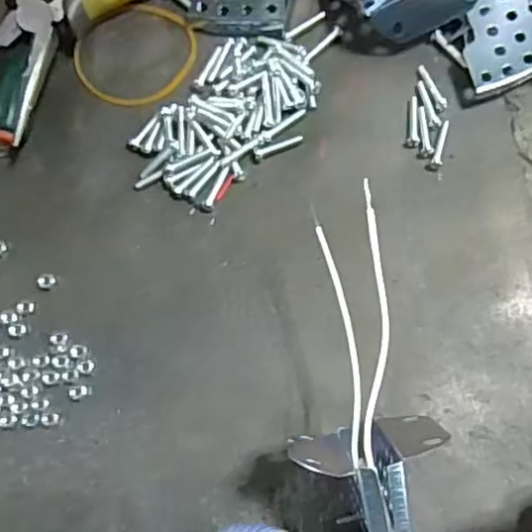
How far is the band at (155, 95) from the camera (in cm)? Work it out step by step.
Edges: (94, 98), (188, 21)
Actual size ≈ 5.6 cm
Apparent size = √((188 - 94)² + (98 - 21)²) = 122 px
Focal length ≈ 650 px
Depth = focal length · actual size / apparent size = 650 · 5.6 / 122 = 29.8 cm
